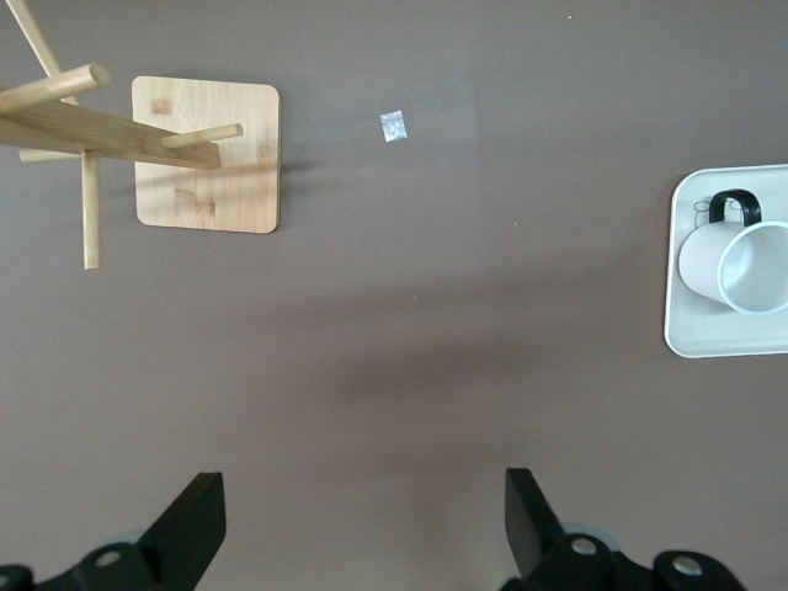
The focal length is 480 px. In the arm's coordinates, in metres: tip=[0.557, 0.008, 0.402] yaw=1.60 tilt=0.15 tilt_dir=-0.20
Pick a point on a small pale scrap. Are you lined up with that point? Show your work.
Small pale scrap: at (392, 122)
Going straight down, the gripper lands at: (399, 275)
Offset right in the image ≈ -0.005 m
Offset up in the image ≈ 0.169 m
Image right, in the arm's axes = (cos(yaw), sin(yaw)) = (cos(1.60), sin(1.60)) = (-0.029, 1.000)
Image up, in the arm's axes = (-sin(yaw), cos(yaw)) = (-1.000, -0.029)
Move = offset right × image right + offset up × image up = -0.005 × (-0.029, 1.000) + 0.169 × (-1.000, -0.029) = (-0.169, -0.010) m
New position = tip + move = (0.557, 0.008) + (-0.169, -0.010) = (0.388, -0.002) m
Distance to move = √((-0.169)² + (-0.010)²) = 0.169 m
Lined up (within 0.02 m)? 0.169 ≥ 0.02, so no
